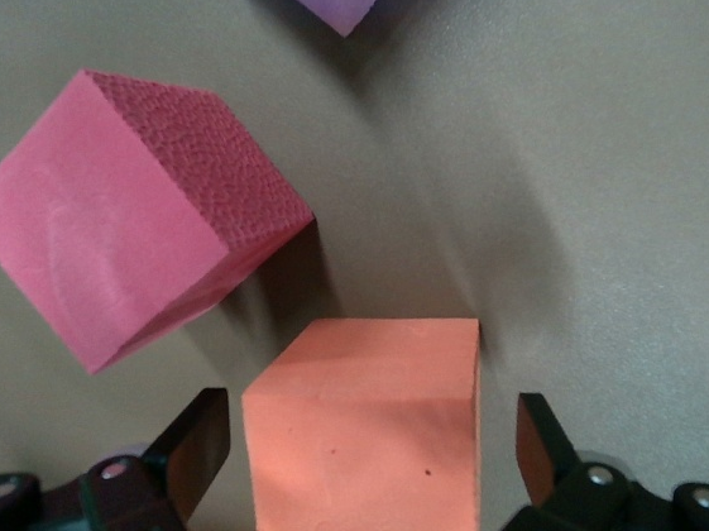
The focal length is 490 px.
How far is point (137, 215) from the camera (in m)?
0.12
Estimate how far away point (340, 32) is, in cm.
15.9
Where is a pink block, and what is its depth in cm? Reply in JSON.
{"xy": [140, 202], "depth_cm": 12.4}
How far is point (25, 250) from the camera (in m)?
0.13
